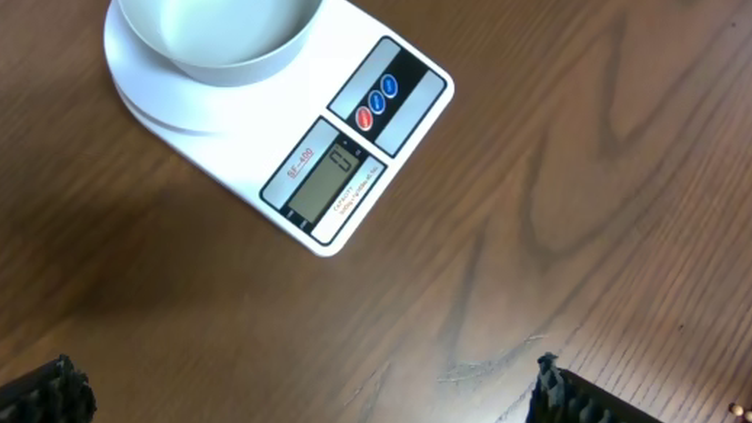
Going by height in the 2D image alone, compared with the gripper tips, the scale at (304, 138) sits higher.
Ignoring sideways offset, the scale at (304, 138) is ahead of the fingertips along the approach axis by 22.6 centimeters.
